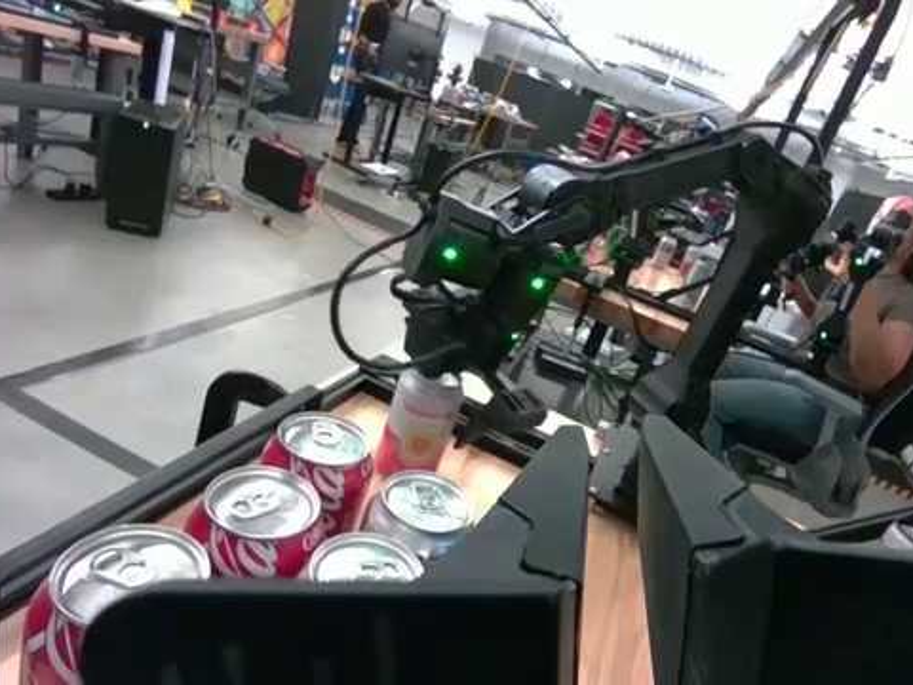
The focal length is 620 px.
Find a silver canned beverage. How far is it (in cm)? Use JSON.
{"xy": [360, 554], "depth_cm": 29.7}
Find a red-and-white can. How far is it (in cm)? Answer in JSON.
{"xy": [253, 520], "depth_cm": 29.2}
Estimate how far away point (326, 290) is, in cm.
340.7
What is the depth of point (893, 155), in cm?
467.8
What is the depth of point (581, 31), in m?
5.08
